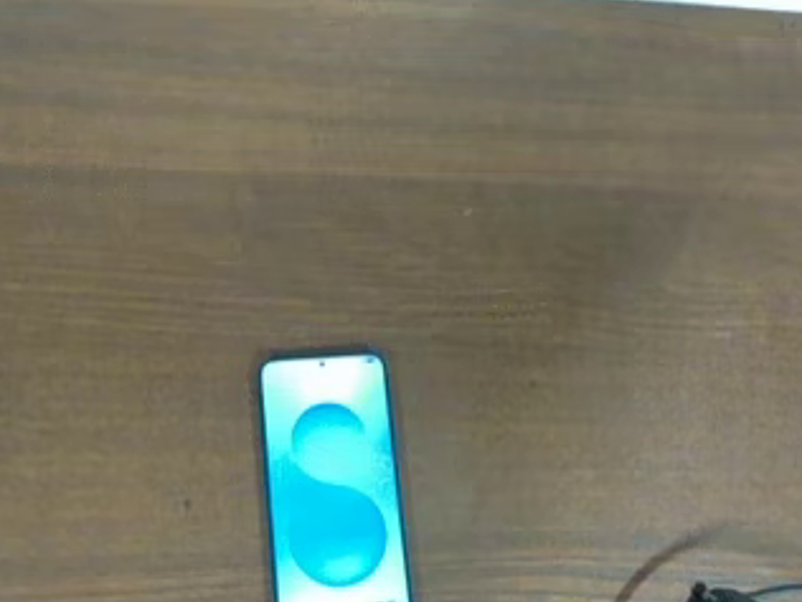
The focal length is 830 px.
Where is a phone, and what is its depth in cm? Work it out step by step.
Position in the image: (341, 570)
Endpoints: (267, 501), (398, 489)
Span in the image = √((398 − 267)² + (501 − 489)²) = 132 px
Actual span ≈ 7.6 cm
Distance = focal length × actual span / span in the image = 830 × 7.6 / 132 = 47.8 cm
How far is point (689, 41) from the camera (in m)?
0.589
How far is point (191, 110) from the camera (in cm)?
52.8
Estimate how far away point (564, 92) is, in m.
0.565
